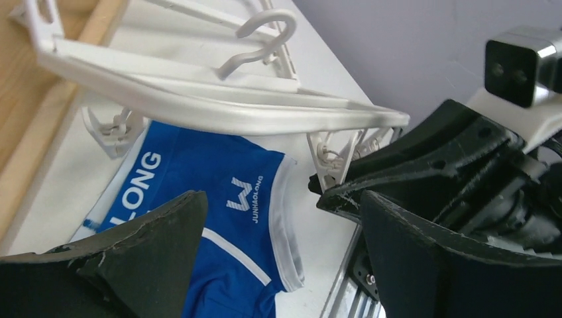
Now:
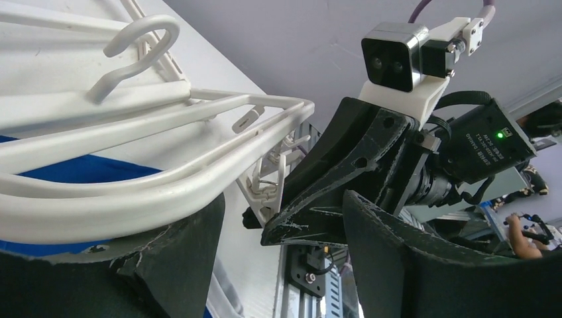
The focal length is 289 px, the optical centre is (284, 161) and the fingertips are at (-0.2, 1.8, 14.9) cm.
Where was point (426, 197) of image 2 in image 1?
[516, 232]
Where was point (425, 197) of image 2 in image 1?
[514, 232]
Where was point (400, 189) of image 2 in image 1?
[477, 207]
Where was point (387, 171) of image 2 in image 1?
[466, 182]
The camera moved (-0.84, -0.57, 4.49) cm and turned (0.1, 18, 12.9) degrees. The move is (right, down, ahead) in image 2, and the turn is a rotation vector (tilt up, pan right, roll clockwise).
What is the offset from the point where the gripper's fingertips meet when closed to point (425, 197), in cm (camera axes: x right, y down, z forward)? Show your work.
Match in image 1: (514, 232)
Lens distortion: too large to triangulate
Depth by eye ≈ 25.2 cm
Right of the camera = (x − centre x) × depth ÷ focal length = (425 − 284) × 25.2 ÷ 289 = 12.3 cm
Down from the camera = (y − centre y) × depth ÷ focal length = (197 − 161) × 25.2 ÷ 289 = 3.1 cm
Offset = (right, down, depth) − fingertips = (12.3, 3.1, 25.2) − (-0.2, 1.8, 14.9) = (12.5, 1.3, 10.3) cm
Between the fingers? no
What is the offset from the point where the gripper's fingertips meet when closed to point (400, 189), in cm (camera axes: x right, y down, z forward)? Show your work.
Match in image 1: (477, 207)
Lens distortion: small
With the camera's turn undone = (477, 207) rotated by (-0.1, -18, -12.9) degrees = (370, 172)
Parallax in x = 370 − 400 = -30 px
Pixels from centre = 370 − 284 = 86 px
Depth = (focal length × move right − pixels from centre × move ahead) ÷ parallax = (289 × (-0.84) − 86 × 4.49) ÷ (-30) = (-242.76 − 386.14) ÷ (-30) = -628.9 ÷ (-30) = 21.0 cm
Right of the camera = (x − centre x) × depth ÷ focal length = (400 − 284) × 21.0 ÷ 289 = 8.4 cm
Down from the camera = (y − centre y) × depth ÷ focal length = (189 − 161) × 21.0 ÷ 289 = 2.0 cm
Offset = (right, down, depth) − fingertips = (8.4, 2.0, 21.0) − (-0.2, 1.8, 14.9) = (8.6, 0.2, 6.1) cm
Between the fingers? no
